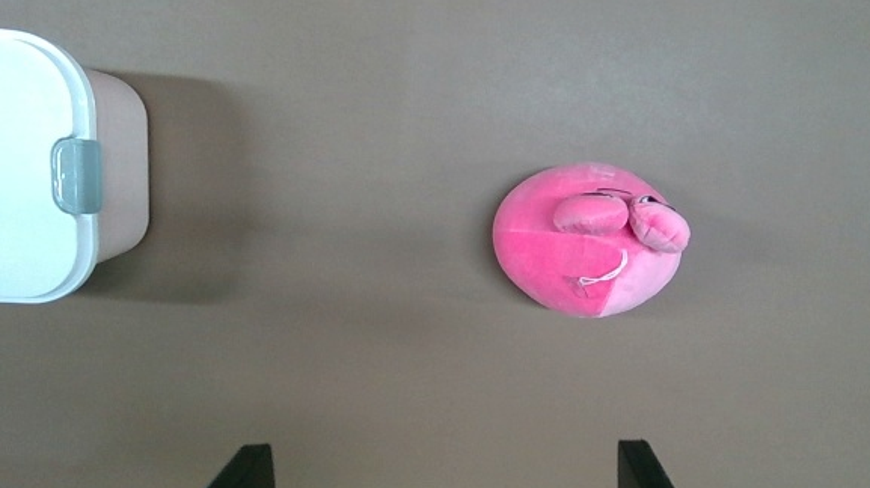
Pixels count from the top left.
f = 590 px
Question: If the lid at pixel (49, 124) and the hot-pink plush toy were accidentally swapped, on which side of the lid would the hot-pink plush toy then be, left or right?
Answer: Left

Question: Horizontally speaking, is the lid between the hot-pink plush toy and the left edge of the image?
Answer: Yes

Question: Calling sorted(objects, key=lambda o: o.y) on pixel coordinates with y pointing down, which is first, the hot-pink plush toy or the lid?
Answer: The lid

